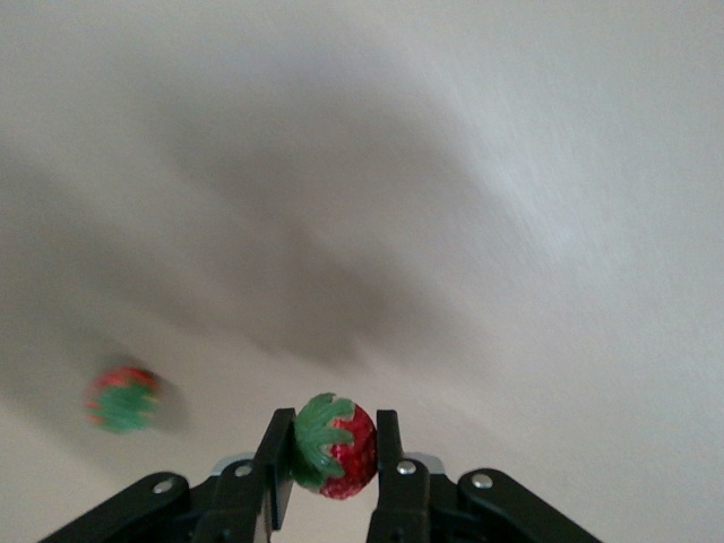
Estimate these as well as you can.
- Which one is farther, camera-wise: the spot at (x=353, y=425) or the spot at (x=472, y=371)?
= spot at (x=472, y=371)
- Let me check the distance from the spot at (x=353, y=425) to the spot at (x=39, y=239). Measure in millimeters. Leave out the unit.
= 182
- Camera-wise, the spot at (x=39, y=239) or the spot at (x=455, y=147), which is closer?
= spot at (x=455, y=147)
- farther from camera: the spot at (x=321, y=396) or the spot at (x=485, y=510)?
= spot at (x=321, y=396)
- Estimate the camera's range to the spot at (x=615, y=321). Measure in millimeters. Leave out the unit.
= 187
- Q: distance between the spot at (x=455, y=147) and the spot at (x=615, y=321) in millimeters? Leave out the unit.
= 102
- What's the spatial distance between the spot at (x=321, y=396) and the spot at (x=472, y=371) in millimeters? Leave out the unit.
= 84
